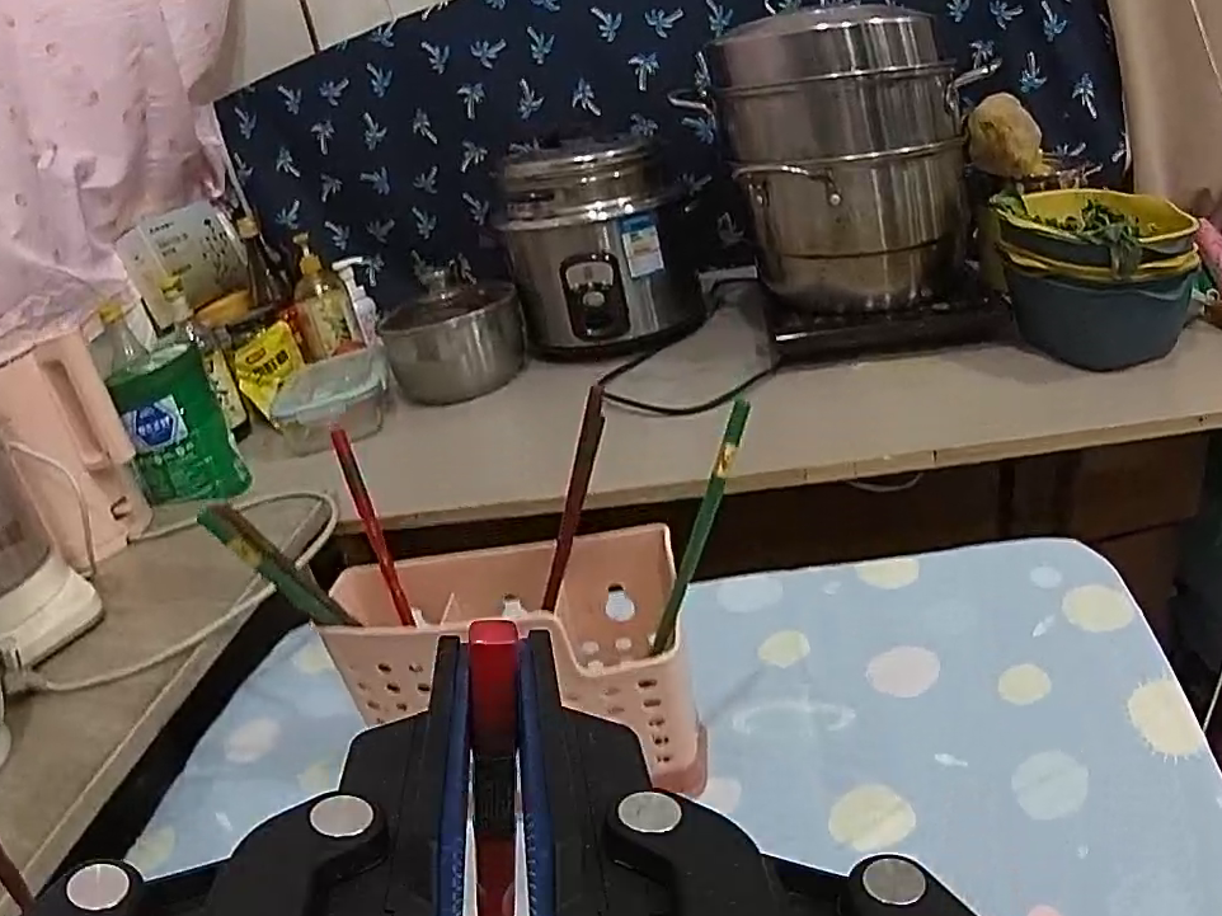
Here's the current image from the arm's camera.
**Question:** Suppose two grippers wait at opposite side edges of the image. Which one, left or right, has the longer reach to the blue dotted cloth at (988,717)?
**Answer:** Left.

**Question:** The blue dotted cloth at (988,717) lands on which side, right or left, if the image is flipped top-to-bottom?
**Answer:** Right.

